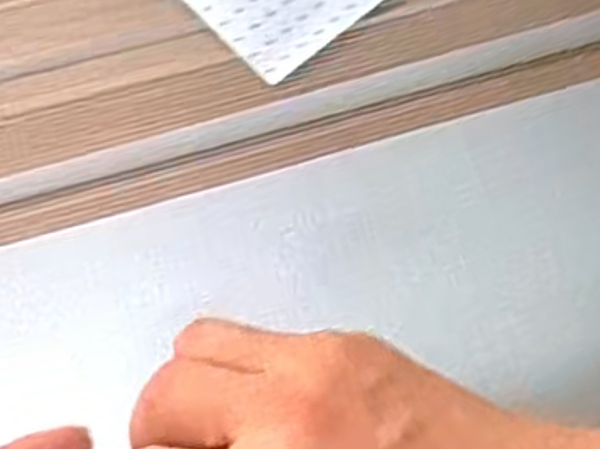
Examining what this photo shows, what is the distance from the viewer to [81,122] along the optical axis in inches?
27.73

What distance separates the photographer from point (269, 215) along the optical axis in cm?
77.2

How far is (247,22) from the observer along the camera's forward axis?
0.544 metres

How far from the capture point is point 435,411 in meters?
0.270

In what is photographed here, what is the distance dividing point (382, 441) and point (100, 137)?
49.1cm

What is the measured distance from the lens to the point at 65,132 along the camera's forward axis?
27.83 inches

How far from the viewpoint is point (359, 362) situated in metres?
0.276

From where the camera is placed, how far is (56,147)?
2.327ft

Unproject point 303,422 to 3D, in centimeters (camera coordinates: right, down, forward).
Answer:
(0.1, 4.7, 25.6)

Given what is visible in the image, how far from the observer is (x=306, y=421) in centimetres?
25.6

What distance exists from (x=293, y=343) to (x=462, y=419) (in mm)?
47

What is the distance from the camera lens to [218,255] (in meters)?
0.791

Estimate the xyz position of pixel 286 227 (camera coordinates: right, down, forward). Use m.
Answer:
(-0.010, 0.001, 0.777)

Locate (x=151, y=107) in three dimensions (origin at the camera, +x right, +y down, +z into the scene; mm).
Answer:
(-100, -79, 702)

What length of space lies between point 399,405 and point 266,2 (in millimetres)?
330
